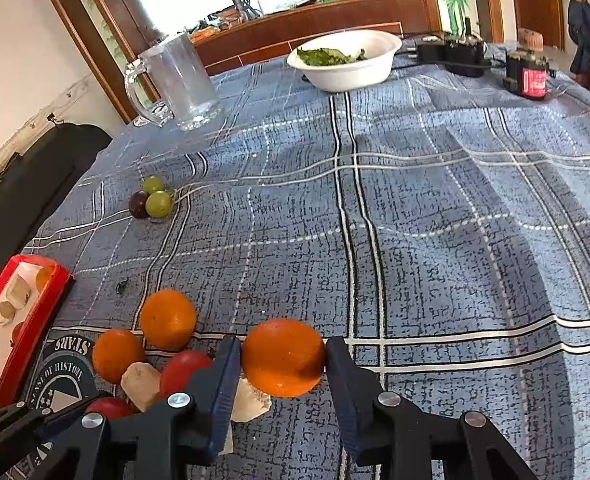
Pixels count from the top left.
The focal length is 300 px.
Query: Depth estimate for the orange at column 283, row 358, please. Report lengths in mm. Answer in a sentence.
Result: The orange at column 283, row 358 has a depth from the camera of 105 millimetres.
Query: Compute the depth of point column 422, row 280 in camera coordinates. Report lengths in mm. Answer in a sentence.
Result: Measured from the camera, point column 422, row 280 is 148 millimetres away.
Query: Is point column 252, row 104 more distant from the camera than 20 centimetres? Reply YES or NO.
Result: YES.
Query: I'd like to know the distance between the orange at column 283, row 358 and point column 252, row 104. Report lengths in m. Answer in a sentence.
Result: Going straight from the orange at column 283, row 358 to point column 252, row 104 covers 0.39 metres.
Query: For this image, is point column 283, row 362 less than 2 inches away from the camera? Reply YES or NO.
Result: NO.
